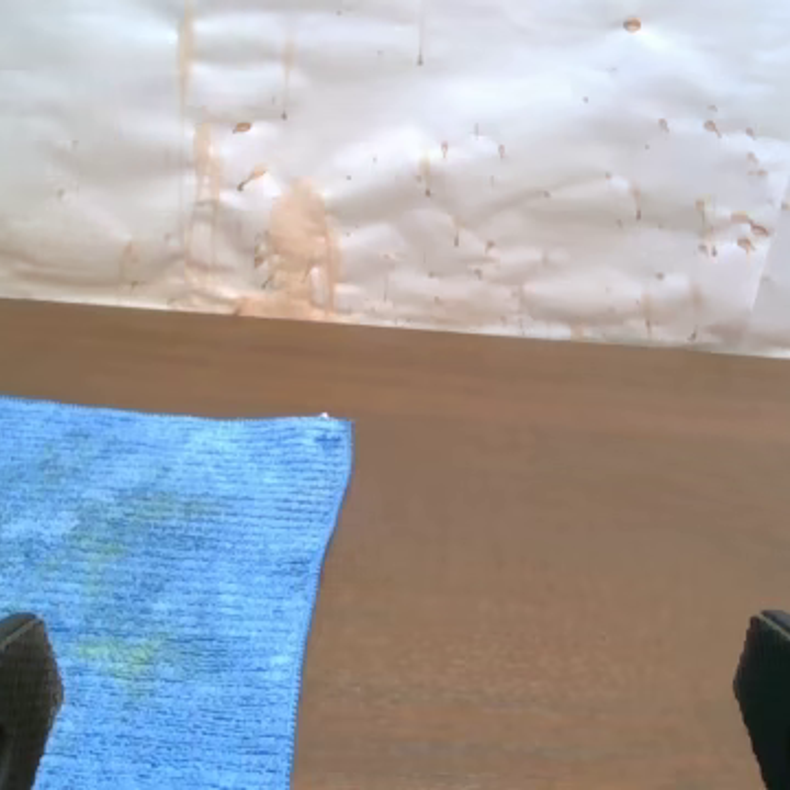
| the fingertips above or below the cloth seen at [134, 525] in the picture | Below |
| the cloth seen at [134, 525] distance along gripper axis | 22.5cm |
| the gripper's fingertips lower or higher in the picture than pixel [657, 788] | Higher |
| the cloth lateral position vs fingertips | Left: 14.5cm |
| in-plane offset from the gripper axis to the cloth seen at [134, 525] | Left: 14.5cm / down: 15.3cm |
